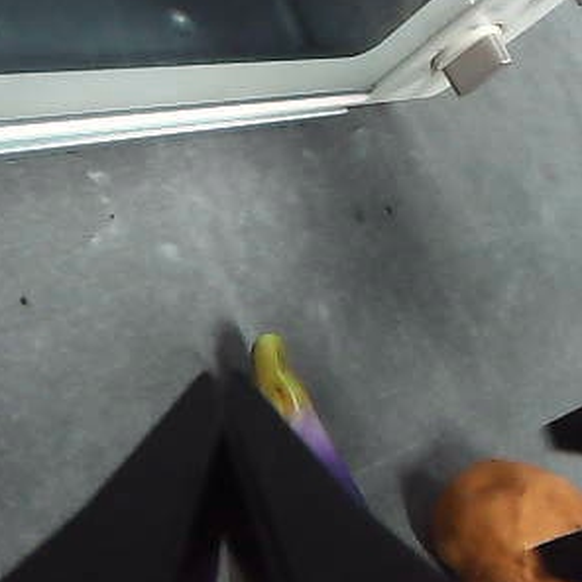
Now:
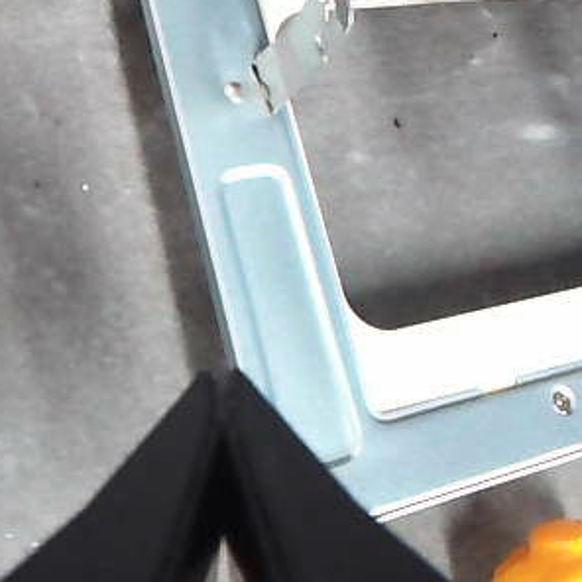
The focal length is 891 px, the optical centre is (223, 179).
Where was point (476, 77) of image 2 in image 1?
[99, 252]
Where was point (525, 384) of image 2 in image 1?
hidden
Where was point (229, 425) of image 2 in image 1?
on the gripper
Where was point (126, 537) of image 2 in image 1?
on the gripper
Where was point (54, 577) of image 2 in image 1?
on the gripper
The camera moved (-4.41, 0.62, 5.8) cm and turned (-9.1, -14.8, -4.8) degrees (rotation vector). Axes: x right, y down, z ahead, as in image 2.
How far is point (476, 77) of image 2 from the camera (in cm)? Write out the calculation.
Same point in image 1: (99, 252)
Lens distortion: small
Without the rotation = (99, 252) rotated by (9.1, 14.8, 4.8) degrees = (331, 109)
Shift in x = 331 - 476 = -145 px
Pixels from centre = 331 - 223 = 108 px
Depth = (focal length * move right - pixels from centre * move ahead) / shift = (891 * (-4.41) - 108 * 5.8) / (-145) = (-3929.31 - 626.4) / (-145) = -4555.71 / (-145) = 31.4 cm
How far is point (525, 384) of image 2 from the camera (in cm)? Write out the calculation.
Same point in image 1: hidden, so can't triangulate
Depth ≈ 23.1 cm
